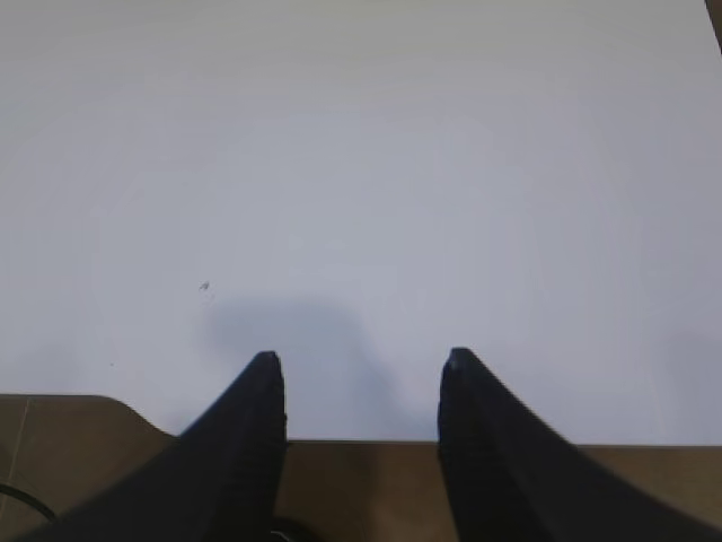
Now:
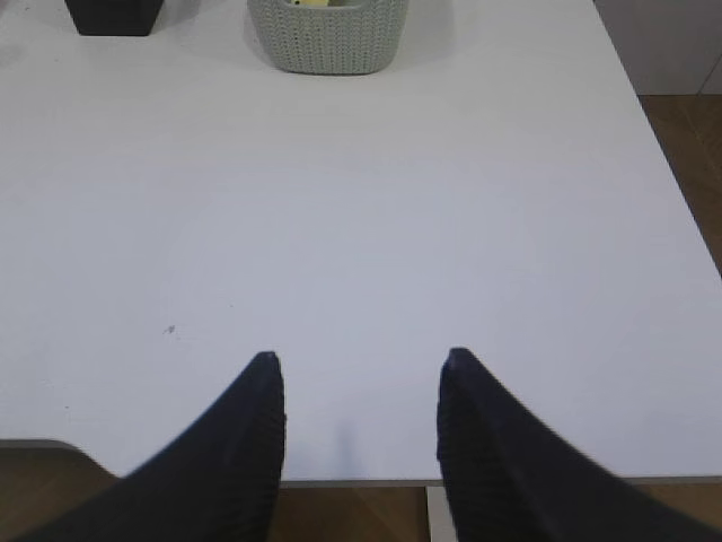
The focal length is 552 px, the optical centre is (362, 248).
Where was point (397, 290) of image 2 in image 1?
[432, 250]
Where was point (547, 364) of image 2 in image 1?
[586, 331]
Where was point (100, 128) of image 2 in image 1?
[117, 61]
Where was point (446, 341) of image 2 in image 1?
[481, 305]
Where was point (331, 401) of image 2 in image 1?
[364, 366]
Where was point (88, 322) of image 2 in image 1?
[123, 280]
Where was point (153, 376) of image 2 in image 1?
[190, 337]
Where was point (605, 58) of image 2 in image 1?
out of view
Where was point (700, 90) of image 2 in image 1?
out of view
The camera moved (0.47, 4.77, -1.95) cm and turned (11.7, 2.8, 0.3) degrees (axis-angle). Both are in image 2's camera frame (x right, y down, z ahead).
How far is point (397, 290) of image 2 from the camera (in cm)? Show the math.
Match in image 1: (432, 250)
Lens distortion: small
Without the rotation = (432, 250) rotated by (-11.7, -2.8, -0.3) degrees = (406, 364)
Parallax in y = 364 - 290 = 74 px
Pixels from centre = 364 - 248 = 116 px
Depth = (focal length * move down - pixels from centre * move ahead) / parallax = (552 * 4.77 - 116 * (-1.95)) / 74 = (2633.04 - (-226.2)) / 74 = 2859.24 / 74 = 38.6 cm
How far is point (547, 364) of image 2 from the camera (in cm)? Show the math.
Match in image 1: (586, 331)
Lens distortion: small
Without the rotation = (586, 331) rotated by (-11.7, -2.8, -0.3) degrees = (567, 448)
Parallax in y = 448 - 364 = 84 px
Pixels from centre = 448 - 248 = 200 px
Depth = (focal length * move down - pixels from centre * move ahead) / parallax = (552 * 4.77 - 200 * (-1.95)) / 84 = (2633.04 - (-390)) / 84 = 3023.04 / 84 = 36.0 cm
